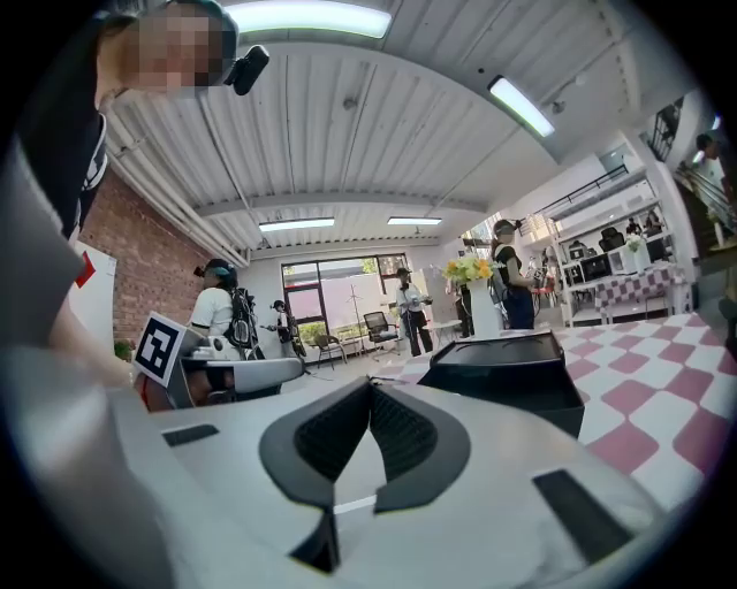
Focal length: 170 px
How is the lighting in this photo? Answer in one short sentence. The room is brightly lit by ceiling lights and daylight from the windows.
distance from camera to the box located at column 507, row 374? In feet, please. Roughly 0.8 feet from the viewpoint.
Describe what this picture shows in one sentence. A wide fisheye view from a gripper shows a bright room with several people wearing headgear, a table with a checkered cloth, a black container, flowers and shelves.
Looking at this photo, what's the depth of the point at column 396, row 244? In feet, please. Estimated at 15.8 feet.
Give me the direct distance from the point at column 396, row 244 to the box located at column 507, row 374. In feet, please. I'd say 15.9 feet.
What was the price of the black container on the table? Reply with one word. Unknown
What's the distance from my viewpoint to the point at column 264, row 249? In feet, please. It's 12.8 feet away.
